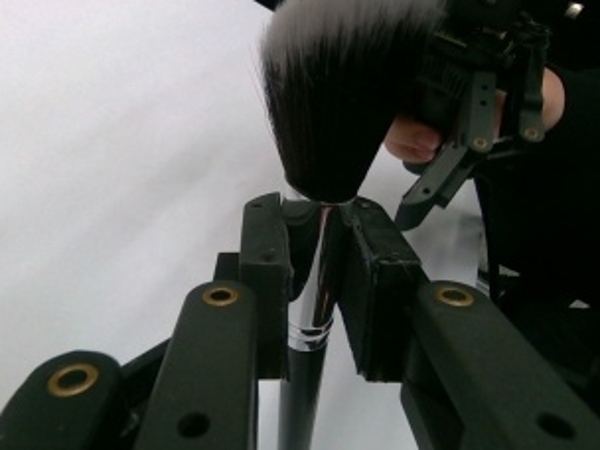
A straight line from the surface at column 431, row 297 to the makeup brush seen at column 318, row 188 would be 0.031 metres long.
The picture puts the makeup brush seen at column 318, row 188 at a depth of 0.089 metres.
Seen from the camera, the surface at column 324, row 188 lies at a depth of 0.089 metres.
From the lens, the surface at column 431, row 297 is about 0.076 metres away.
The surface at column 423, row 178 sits 0.185 metres from the camera.
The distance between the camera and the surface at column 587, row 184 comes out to 0.312 metres.
